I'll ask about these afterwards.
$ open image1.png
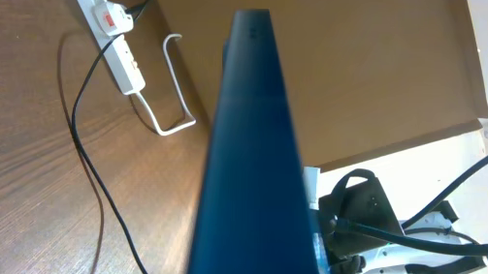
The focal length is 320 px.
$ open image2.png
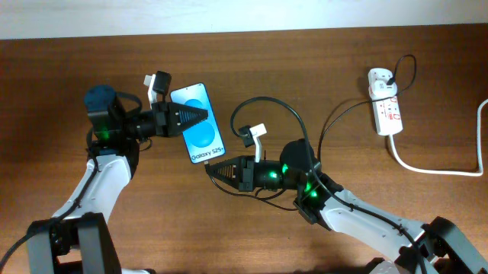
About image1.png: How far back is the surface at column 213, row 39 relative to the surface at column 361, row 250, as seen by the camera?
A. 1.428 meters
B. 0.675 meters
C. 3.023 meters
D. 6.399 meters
B.
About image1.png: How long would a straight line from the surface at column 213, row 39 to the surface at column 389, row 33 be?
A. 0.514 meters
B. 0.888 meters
A.
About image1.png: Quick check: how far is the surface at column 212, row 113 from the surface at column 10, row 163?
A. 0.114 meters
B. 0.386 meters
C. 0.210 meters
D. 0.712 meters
D.
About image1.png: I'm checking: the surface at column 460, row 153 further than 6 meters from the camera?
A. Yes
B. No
B.
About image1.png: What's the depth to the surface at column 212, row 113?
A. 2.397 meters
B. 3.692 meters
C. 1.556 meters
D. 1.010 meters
D.
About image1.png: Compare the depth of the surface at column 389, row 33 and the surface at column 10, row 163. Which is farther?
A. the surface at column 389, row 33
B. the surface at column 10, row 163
A.
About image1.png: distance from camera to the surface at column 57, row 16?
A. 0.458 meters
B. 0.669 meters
A.
